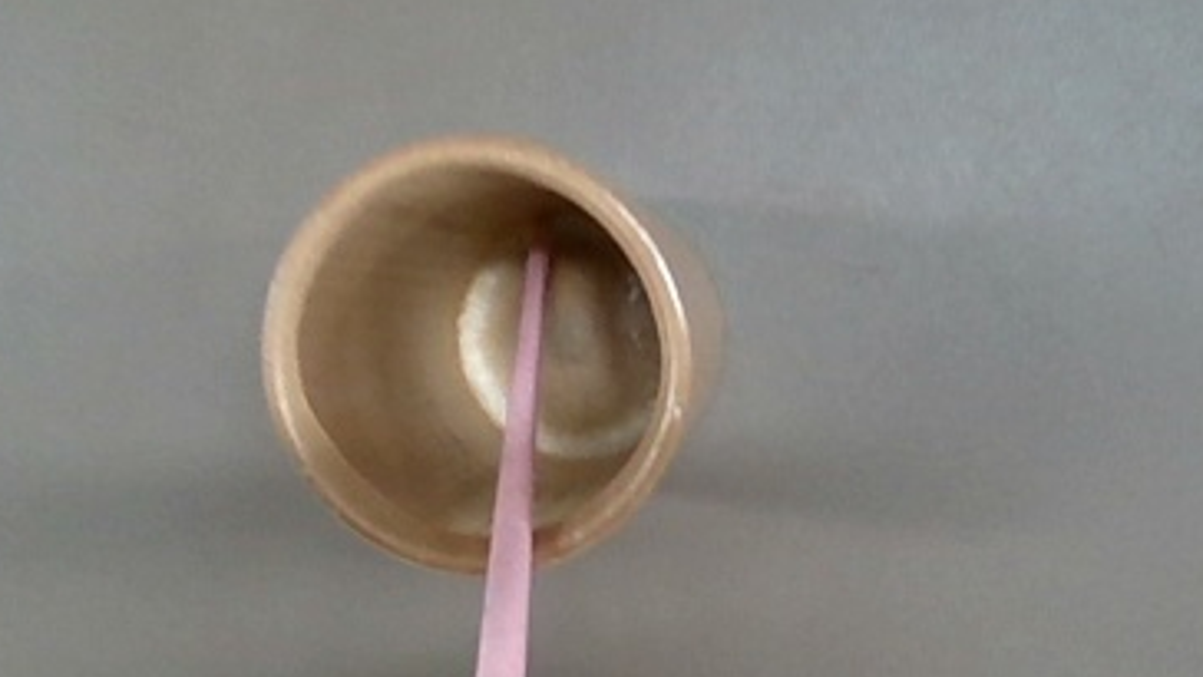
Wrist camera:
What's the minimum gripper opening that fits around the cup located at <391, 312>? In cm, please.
8.5 centimeters

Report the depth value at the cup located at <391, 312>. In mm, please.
307 millimeters

